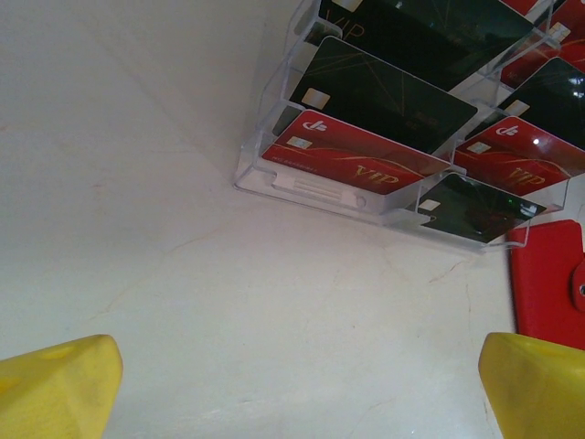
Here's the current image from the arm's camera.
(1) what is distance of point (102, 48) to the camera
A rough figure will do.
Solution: 17 cm.
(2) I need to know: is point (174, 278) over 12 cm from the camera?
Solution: Yes.
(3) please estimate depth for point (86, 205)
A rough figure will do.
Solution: 16 cm.
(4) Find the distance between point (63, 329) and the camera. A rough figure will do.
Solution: 16 cm.
